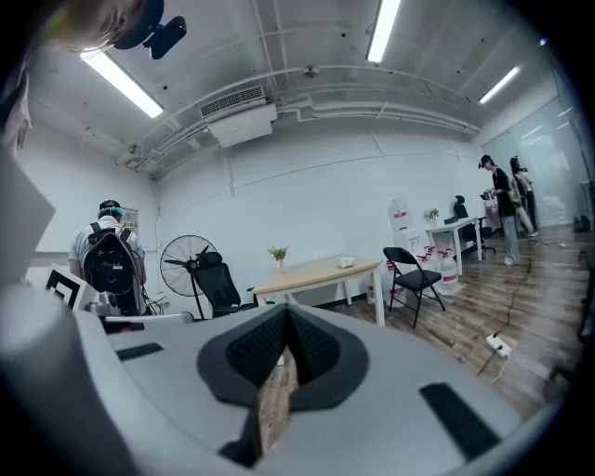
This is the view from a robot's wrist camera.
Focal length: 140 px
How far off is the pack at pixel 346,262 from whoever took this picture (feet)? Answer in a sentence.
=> Seen from the camera, the pack at pixel 346,262 lies at a depth of 3.4 feet.
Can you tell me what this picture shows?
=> A wide fisheye view from a gripper of a white-walled room with tables, chairs, a fan, large water bottles and several people standing around.
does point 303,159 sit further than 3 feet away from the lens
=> Yes
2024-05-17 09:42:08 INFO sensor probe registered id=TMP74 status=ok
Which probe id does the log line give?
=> TMP74
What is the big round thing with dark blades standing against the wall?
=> A large fan
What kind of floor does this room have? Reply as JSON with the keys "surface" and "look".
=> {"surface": "floor", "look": "wood-look planks"}
